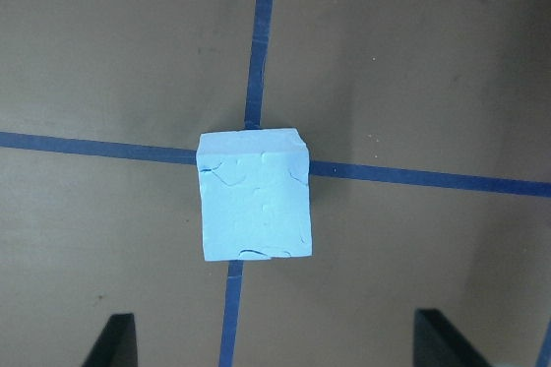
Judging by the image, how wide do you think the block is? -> ~0.056 metres
